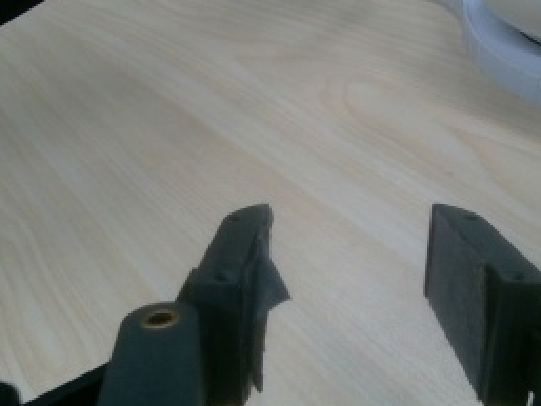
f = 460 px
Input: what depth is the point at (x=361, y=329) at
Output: 166 mm.
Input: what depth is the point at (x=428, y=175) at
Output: 201 mm.
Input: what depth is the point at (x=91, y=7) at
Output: 431 mm.
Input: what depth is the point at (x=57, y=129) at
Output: 314 mm.
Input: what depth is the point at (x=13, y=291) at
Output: 232 mm.
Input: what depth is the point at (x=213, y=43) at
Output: 329 mm.
